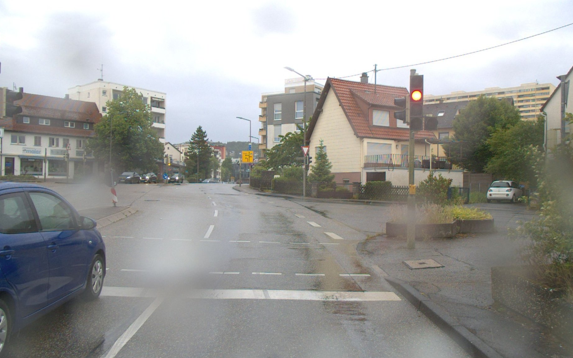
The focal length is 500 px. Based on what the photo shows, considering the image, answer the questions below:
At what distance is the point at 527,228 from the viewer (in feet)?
18.4

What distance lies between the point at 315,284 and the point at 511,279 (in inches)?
108

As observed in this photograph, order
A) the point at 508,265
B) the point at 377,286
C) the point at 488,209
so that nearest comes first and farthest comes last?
1. the point at 508,265
2. the point at 377,286
3. the point at 488,209

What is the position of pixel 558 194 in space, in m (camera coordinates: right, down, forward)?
(2.86, 0.16, 5.25)

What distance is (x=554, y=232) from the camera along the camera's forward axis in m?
4.61

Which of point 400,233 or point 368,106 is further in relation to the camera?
point 368,106

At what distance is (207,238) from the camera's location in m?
12.2

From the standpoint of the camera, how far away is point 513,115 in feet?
145

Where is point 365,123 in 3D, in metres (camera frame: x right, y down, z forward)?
(6.06, -4.08, 38.46)

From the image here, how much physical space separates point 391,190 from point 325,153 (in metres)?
5.72

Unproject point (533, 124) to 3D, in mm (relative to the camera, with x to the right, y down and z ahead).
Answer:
(16694, -3530, 33753)

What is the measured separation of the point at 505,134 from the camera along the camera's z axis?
36196 millimetres

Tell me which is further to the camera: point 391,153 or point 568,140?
point 391,153

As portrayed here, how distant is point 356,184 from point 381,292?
27.2m

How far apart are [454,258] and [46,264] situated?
6.66 m

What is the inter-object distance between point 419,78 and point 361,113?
29394mm

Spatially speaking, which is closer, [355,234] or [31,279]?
[31,279]

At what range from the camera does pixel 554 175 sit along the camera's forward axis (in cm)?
503

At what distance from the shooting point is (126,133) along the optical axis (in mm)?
73840

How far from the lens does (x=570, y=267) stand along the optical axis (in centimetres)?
465

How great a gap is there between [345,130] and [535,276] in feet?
114

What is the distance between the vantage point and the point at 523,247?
5.60m

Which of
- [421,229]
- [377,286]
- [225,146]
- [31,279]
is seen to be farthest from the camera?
[225,146]
